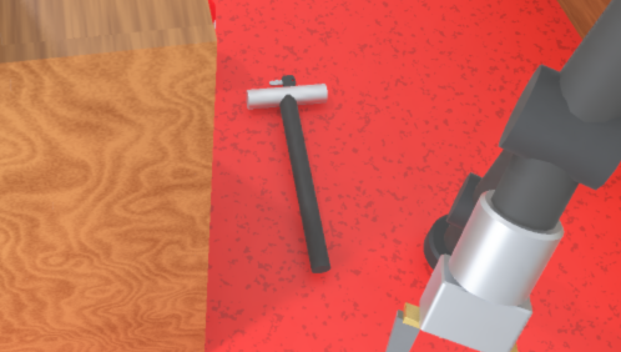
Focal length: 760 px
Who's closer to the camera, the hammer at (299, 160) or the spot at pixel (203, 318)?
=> The spot at pixel (203, 318), by the look of it.
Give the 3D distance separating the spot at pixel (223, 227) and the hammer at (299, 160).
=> Roughly 13.4 centimeters in a straight line.
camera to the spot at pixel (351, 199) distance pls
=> I'd say 100.9 centimeters.
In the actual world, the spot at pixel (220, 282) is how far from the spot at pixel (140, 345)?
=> My estimate is 15.9 centimeters.
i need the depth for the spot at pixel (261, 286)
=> Estimated at 93.2 centimeters.
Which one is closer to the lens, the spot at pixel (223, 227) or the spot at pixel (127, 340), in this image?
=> The spot at pixel (127, 340), by the look of it.
